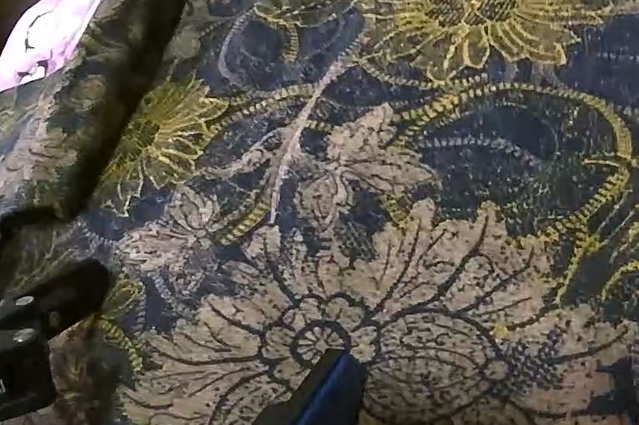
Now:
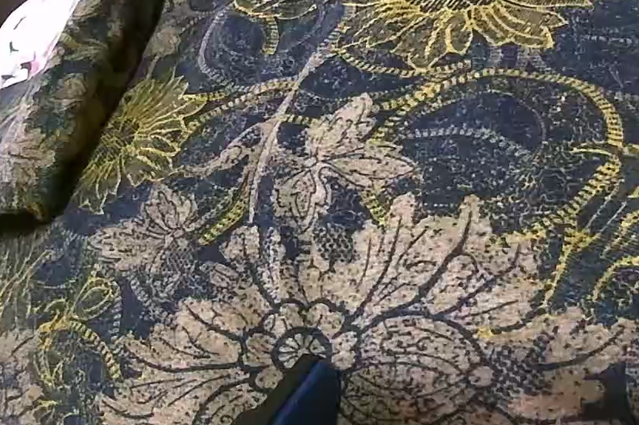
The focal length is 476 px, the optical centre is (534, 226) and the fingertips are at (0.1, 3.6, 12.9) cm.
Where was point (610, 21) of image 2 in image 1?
[621, 39]
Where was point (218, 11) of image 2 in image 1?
[238, 17]
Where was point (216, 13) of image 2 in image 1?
[237, 19]
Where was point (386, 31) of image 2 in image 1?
[406, 44]
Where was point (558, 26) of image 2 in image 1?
[571, 43]
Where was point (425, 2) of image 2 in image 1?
[443, 17]
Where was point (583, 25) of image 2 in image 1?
[594, 42]
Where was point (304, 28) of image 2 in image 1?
[323, 37]
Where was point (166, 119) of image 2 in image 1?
[187, 122]
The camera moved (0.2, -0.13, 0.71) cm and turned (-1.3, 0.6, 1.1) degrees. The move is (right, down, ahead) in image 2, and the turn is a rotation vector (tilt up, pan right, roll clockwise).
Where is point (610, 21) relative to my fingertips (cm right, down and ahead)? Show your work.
Same point in image 1: (621, 39)
Lens distortion: too large to triangulate
Depth ≈ 16.6 cm
Right of the camera ≈ 2.9 cm
Down from the camera ≈ -7.7 cm
From the fingertips = (right, down, depth) − fingertips = (2.9, -7.7, 16.6) − (0.1, 3.6, 12.9) = (2.8, -11.3, 3.7) cm
Would closing now pinch that exact spot? no
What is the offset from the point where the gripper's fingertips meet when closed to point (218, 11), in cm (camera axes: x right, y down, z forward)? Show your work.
Same point in image 1: (238, 17)
Lens distortion: too large to triangulate
Depth ≈ 17.9 cm
Right of the camera ≈ -15.6 cm
Down from the camera ≈ -10.6 cm
From the fingertips = (right, down, depth) − fingertips = (-15.6, -10.6, 17.9) − (0.1, 3.6, 12.9) = (-15.7, -14.2, 5.0) cm
Would closing now pinch that exact spot? no
